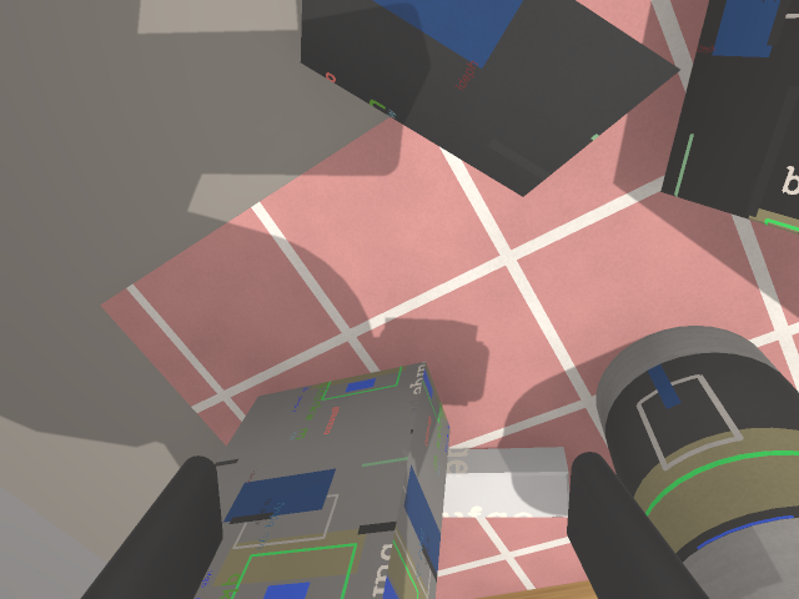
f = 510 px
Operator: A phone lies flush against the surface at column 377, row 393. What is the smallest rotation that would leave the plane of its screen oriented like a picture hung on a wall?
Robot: 0°
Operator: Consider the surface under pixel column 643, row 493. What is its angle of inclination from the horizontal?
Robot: 90°
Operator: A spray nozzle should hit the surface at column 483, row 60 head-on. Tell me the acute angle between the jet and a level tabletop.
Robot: 41°
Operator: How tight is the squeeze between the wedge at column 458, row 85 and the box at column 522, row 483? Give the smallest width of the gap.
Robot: 90 mm
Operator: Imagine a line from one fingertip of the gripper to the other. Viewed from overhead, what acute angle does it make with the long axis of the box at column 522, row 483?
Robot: 10°
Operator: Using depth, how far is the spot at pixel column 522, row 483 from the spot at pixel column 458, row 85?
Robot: 127 mm
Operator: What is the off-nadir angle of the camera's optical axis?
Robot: 28°
